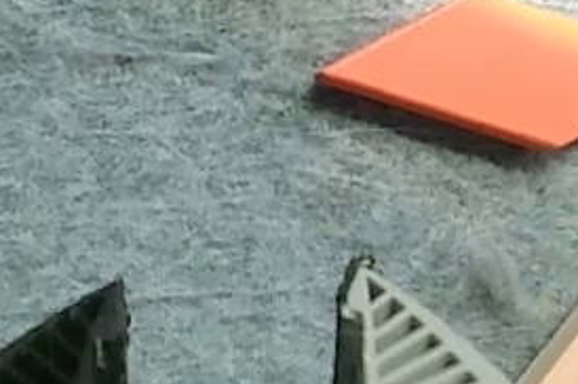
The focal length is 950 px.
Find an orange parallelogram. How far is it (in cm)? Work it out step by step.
Position in the image: (507, 66)
Opposite edges: (488, 135), (528, 6)
Size in the image = √((528 - 488)² + (135 - 6)²) = 135 px
True size ≈ 2.6 cm
Depth = focal length × true size / size in the image = 950 × 2.6 / 135 = 18.3 cm
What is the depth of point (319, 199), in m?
0.19
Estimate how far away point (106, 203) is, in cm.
18.4
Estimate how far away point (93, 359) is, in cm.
12.2
